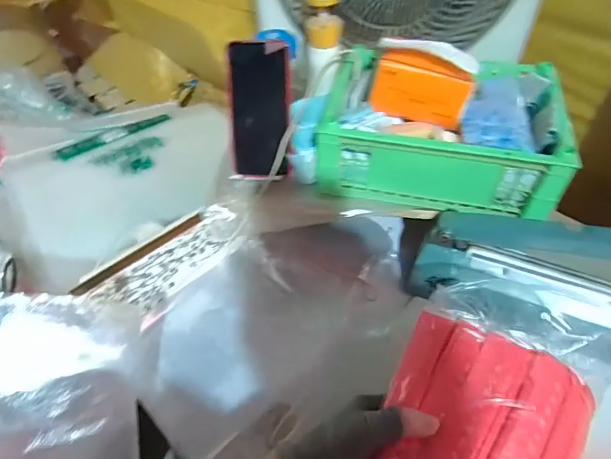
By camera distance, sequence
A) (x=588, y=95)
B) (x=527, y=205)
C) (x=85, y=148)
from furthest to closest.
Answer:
(x=85, y=148) → (x=588, y=95) → (x=527, y=205)

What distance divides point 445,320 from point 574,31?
72.9 cm

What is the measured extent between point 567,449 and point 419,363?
0.12m

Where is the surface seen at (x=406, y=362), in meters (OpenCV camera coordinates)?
(0.086, 0.114, 0.357)

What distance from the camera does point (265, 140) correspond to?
1.684 ft

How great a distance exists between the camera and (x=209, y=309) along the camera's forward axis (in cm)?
54.8

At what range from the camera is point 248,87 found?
0.50m

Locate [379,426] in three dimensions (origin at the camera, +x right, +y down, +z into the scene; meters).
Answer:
(0.056, 0.149, 0.314)

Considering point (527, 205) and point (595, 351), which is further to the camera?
point (527, 205)

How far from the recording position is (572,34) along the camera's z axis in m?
0.79

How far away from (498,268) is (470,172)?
120 mm

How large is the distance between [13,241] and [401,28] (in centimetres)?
79.5

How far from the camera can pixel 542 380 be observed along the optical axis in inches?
12.81

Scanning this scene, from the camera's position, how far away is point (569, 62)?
81.5 centimetres

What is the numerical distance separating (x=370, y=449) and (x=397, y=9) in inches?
21.17

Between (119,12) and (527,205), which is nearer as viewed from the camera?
(527,205)

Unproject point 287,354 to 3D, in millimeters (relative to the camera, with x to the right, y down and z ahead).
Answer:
(-22, 153, 509)

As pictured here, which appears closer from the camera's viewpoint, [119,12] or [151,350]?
[151,350]

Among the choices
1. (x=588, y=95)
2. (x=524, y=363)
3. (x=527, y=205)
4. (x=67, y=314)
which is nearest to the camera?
(x=524, y=363)

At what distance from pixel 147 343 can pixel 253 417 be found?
0.16 meters

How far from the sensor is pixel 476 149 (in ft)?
1.53

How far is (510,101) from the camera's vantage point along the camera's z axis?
535 millimetres

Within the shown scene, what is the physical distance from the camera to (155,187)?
0.88m
